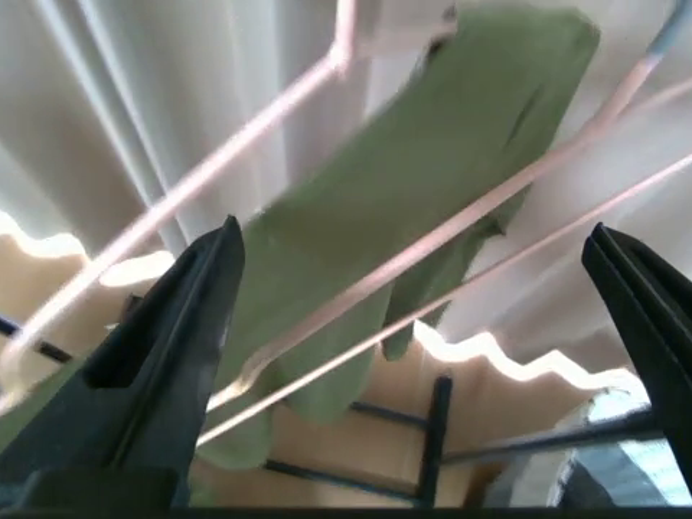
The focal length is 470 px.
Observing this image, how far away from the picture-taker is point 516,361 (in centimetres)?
116.3

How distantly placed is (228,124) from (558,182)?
41.4 centimetres

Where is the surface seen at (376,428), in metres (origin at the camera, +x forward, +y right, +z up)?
(1.066, 0.072, -0.388)

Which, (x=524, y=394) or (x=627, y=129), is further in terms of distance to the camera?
(x=524, y=394)

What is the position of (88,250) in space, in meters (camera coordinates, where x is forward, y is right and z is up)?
(1.016, -0.536, 0.019)

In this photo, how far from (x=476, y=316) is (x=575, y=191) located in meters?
0.464

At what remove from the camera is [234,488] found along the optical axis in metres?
0.999

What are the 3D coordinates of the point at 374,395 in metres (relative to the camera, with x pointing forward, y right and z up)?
(1.096, 0.067, -0.320)

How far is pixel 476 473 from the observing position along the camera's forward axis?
1.033 metres

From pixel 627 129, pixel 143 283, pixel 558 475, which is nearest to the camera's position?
pixel 627 129

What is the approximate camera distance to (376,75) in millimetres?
476

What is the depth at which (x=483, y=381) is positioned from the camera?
1143 millimetres

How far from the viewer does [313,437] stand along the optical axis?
104.6 cm

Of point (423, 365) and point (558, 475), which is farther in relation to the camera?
point (423, 365)

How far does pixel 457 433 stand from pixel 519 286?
458 mm

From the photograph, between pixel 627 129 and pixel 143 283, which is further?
pixel 143 283

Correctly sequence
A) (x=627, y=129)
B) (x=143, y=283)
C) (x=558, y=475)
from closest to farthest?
(x=627, y=129), (x=558, y=475), (x=143, y=283)

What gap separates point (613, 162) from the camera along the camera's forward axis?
0.506 metres

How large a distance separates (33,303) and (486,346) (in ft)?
3.406

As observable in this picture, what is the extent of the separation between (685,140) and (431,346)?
2.576 ft

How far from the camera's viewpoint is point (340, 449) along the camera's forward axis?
104.5cm

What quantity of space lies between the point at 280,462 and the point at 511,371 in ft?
1.950

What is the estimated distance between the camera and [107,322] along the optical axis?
104.6cm
